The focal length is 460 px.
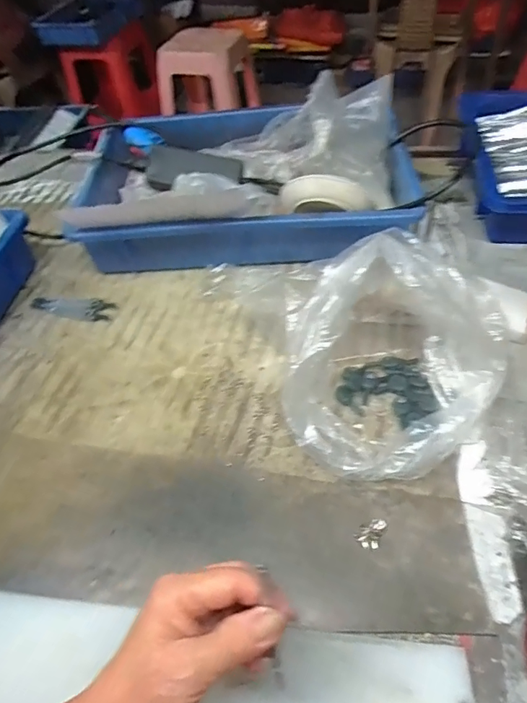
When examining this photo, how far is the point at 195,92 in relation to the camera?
171.7cm

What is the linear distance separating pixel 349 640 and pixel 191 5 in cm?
208.1

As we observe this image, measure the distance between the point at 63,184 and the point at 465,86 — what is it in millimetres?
1827

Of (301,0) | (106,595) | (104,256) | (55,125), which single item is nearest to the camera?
(106,595)

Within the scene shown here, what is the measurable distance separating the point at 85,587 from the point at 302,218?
41.8cm

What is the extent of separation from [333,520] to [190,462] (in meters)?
0.139

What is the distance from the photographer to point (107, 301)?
56.8cm

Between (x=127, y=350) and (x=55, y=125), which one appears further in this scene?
(x=55, y=125)

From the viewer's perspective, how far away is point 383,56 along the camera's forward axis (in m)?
1.664

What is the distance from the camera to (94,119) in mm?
1170

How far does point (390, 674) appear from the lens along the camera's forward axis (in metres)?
0.308

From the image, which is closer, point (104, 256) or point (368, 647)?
point (368, 647)

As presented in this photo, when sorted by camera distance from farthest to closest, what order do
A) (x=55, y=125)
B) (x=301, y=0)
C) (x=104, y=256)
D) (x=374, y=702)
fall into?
(x=301, y=0)
(x=55, y=125)
(x=104, y=256)
(x=374, y=702)

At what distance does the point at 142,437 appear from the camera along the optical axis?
0.449 meters

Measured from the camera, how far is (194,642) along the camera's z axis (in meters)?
0.233

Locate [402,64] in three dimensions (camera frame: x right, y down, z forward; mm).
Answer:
(502, -1036, 1660)

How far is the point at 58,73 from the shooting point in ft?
5.557

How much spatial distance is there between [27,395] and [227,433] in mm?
221

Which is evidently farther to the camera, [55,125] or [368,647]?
[55,125]

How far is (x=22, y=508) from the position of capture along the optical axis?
1.332 ft

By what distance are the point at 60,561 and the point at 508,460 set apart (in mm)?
376

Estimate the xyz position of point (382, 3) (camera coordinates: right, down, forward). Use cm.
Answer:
(39.4, -115.3, 152.5)

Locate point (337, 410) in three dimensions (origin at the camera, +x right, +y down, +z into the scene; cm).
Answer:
(7.3, 5.8, 45.5)
